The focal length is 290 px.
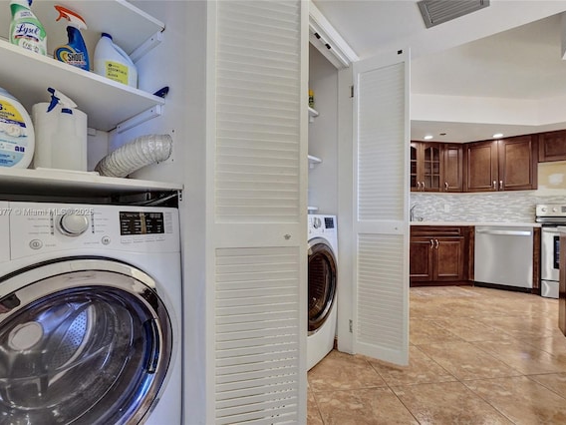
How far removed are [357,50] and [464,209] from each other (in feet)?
12.3

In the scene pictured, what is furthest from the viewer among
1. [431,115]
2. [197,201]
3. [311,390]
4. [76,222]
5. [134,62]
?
[431,115]

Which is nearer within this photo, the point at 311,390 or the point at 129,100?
the point at 129,100

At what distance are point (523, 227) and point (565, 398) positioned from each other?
2.85 meters

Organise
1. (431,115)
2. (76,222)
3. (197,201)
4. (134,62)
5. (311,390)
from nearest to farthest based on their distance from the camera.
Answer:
(76,222)
(197,201)
(134,62)
(311,390)
(431,115)

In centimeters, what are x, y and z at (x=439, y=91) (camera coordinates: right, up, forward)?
(186, 143, 347)

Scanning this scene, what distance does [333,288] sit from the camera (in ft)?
6.67

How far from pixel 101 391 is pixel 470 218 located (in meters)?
5.16

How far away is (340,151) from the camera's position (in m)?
2.10

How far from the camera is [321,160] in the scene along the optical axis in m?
2.20

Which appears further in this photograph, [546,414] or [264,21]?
[546,414]

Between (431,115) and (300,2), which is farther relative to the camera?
(431,115)

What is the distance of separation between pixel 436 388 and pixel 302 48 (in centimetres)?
180

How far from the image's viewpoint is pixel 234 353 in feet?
3.17

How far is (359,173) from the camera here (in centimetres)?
202

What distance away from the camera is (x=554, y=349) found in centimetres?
206

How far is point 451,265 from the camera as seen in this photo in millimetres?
4130

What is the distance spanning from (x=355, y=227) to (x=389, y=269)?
35 centimetres

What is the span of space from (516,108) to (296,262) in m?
4.16

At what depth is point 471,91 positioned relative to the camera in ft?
11.3

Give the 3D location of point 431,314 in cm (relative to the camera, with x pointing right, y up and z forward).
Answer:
(146, -100, 287)

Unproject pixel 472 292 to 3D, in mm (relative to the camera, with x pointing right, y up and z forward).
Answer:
(2446, -1034, 3761)

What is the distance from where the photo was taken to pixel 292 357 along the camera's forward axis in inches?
40.7
